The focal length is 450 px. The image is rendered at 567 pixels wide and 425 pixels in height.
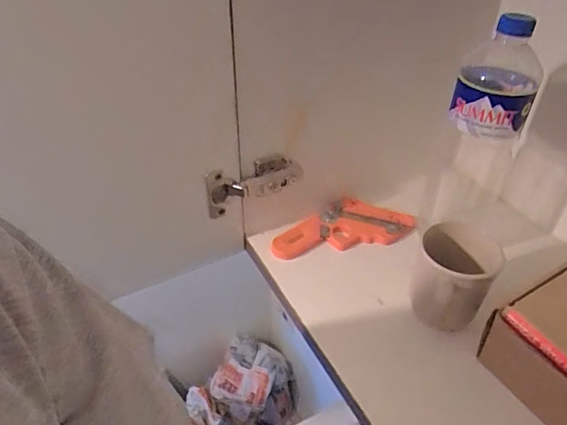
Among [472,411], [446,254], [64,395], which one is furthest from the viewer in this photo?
[446,254]

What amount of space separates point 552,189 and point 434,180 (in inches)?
5.77

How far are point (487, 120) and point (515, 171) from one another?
0.734ft

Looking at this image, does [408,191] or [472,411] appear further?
[408,191]

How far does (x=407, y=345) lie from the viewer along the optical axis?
0.452m

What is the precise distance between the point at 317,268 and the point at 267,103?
0.646 ft

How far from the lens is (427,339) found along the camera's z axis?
45.1 cm

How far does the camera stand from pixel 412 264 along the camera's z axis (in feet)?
1.722

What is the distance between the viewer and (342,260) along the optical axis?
54.2 centimetres

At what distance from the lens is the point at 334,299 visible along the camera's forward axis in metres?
0.496

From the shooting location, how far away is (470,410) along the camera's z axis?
40.6 cm

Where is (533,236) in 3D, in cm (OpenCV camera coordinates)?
(33.4, 3.2, 60.0)

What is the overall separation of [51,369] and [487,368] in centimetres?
36.7

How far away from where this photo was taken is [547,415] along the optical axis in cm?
38.2

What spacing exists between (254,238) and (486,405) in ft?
0.999

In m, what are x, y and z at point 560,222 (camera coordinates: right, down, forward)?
(0.356, 0.013, 0.577)

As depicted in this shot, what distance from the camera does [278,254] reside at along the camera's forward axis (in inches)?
21.34

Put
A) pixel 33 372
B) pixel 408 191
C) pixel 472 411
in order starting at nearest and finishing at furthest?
pixel 33 372
pixel 472 411
pixel 408 191

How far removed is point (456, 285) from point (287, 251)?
206 millimetres

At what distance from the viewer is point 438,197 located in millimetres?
639

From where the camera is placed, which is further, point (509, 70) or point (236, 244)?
point (236, 244)

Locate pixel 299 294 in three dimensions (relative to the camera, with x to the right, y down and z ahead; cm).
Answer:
(1.7, 9.1, 50.1)
